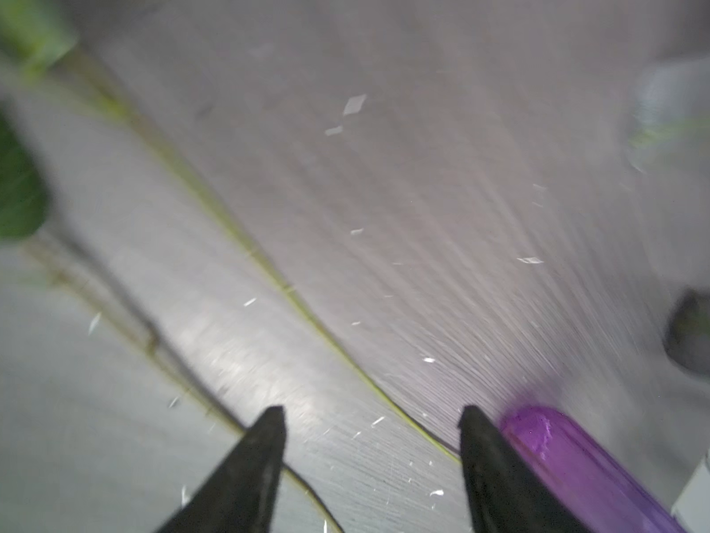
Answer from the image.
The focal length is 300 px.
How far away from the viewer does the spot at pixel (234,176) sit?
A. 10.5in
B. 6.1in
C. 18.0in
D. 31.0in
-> B
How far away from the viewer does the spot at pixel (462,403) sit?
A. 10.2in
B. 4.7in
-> A
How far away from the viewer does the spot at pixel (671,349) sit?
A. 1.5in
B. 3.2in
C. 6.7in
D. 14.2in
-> D
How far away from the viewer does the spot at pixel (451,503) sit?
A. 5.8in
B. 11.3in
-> B
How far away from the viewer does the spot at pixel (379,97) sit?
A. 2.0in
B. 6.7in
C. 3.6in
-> B
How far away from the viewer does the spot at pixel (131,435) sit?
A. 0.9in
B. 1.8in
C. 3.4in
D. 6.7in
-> D
